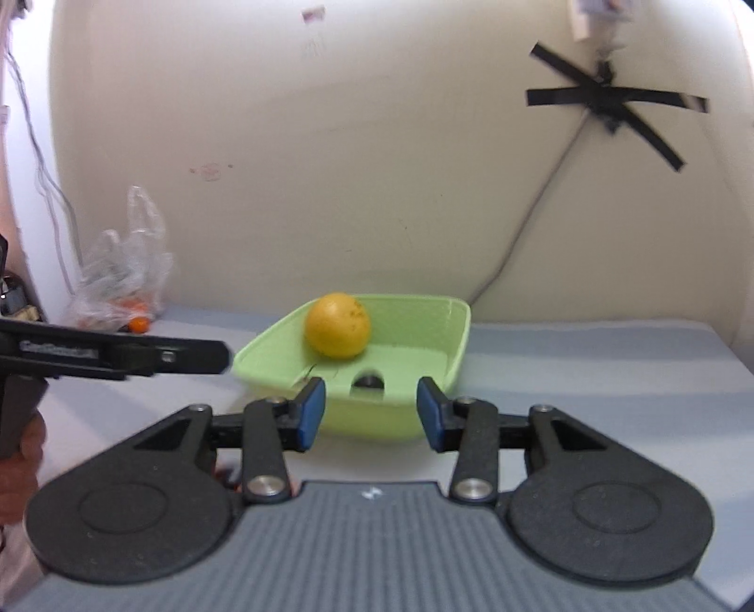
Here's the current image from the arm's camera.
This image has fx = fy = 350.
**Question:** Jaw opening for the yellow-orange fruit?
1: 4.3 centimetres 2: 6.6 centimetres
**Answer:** 2

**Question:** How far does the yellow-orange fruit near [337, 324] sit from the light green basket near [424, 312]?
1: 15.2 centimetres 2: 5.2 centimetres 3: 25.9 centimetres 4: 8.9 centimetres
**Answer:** 4

